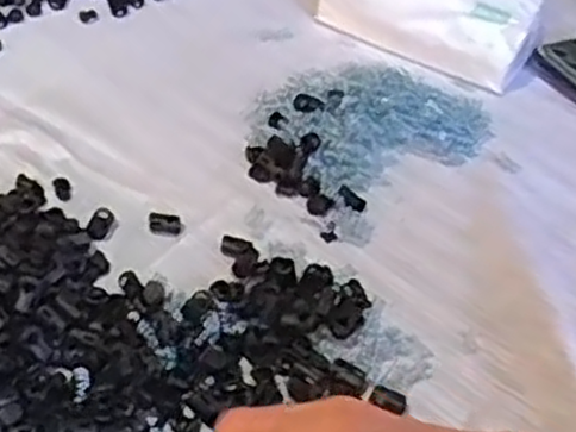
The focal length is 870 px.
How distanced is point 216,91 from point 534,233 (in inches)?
9.77

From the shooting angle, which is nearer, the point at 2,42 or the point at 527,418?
the point at 527,418

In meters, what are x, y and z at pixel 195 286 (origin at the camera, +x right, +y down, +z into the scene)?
(-0.055, 0.041, 0.512)

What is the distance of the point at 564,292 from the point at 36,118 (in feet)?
1.22

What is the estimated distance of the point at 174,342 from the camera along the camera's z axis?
1.530 ft

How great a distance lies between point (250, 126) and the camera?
615 mm

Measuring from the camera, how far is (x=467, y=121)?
638 millimetres

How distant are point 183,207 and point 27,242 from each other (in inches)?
4.13

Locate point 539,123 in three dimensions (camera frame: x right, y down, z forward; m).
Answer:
(0.185, -0.069, 0.647)

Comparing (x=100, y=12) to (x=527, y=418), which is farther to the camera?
(x=100, y=12)

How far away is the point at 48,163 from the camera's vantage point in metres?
0.57

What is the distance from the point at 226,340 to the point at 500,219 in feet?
0.70

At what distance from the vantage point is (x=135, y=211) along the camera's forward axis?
1.798ft

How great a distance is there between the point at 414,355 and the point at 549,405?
0.247 ft

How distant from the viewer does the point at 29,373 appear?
447 mm

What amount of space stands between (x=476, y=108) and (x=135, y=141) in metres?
0.25

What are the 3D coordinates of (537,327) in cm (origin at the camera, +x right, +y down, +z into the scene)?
(14.3, 6.4, 51.0)

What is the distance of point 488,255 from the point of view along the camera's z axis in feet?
1.83

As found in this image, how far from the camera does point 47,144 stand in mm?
586

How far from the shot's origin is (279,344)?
47.9 centimetres
